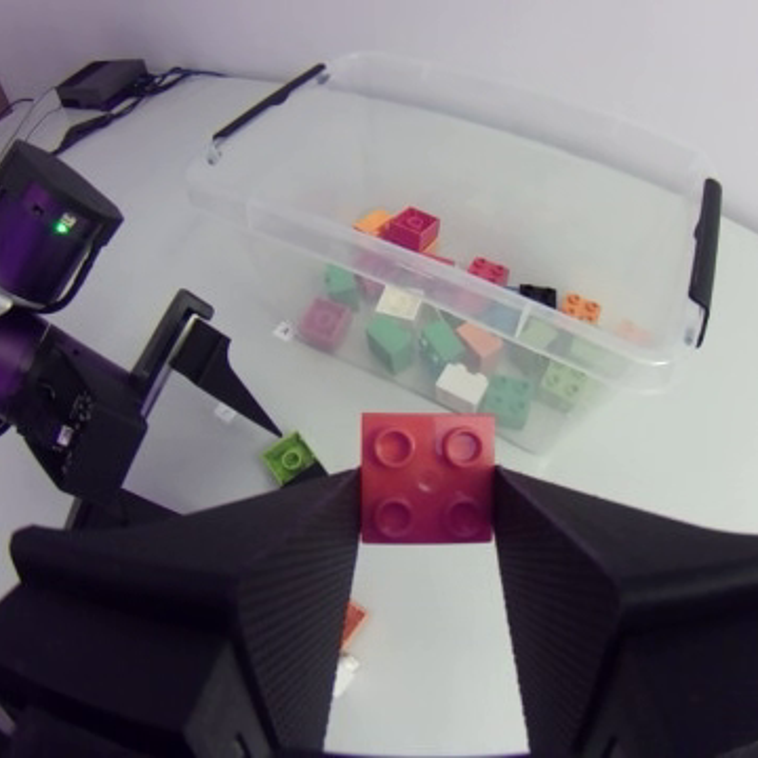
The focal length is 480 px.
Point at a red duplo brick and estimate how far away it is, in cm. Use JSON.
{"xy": [428, 474], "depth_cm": 10.7}
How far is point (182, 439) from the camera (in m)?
0.337
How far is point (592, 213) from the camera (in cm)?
32.4
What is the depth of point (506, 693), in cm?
24.7
